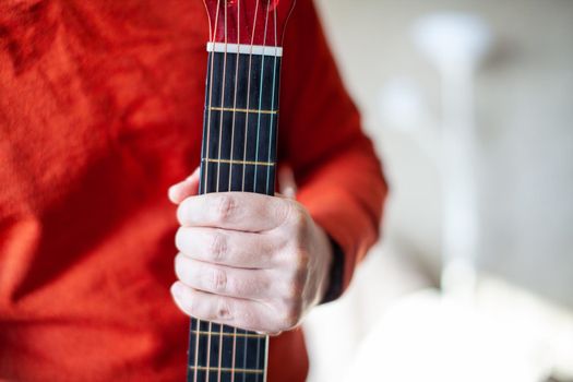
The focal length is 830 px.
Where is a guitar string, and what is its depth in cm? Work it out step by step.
Pixel: (273, 106)
Opposite edges: (266, 191), (275, 8)
Span in the image = sqrt((275 - 266)^2 + (191 - 8)^2) = 183 px
Actual span ≈ 10.8 cm
Distance from the camera = focal length * actual span / span in the image = 830 * 10.8 / 183 = 49.0 cm
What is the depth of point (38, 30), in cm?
48.6
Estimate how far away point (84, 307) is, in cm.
51.9
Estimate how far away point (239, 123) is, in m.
0.486
